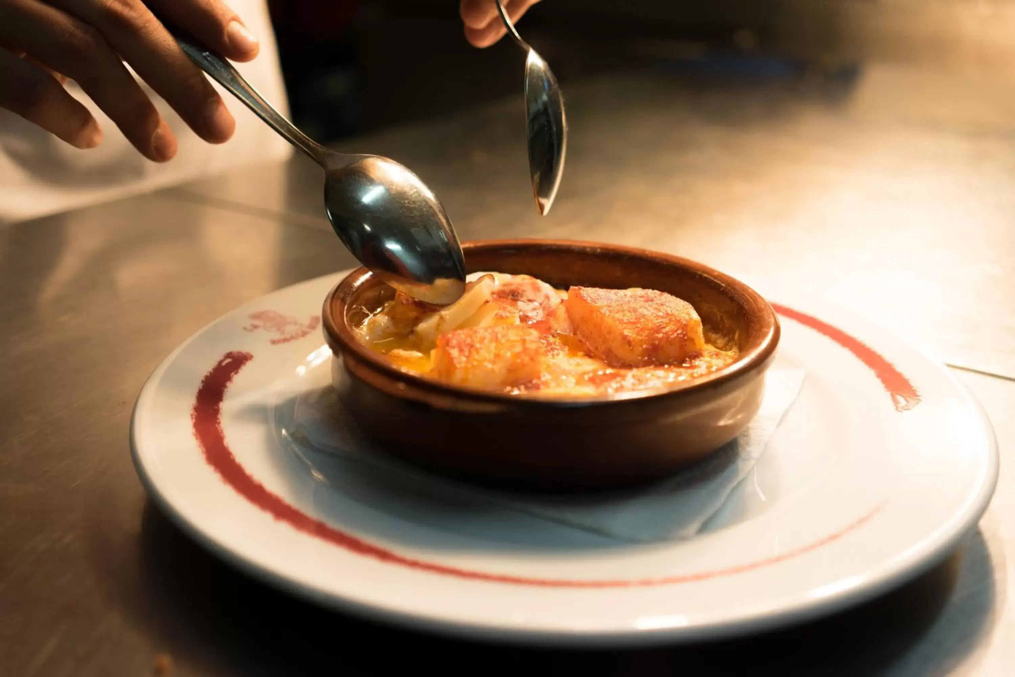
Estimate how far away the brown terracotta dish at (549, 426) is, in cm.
46.2
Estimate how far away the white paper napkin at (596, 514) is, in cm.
47.1
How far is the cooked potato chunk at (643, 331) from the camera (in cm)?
50.3
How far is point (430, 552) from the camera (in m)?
0.45
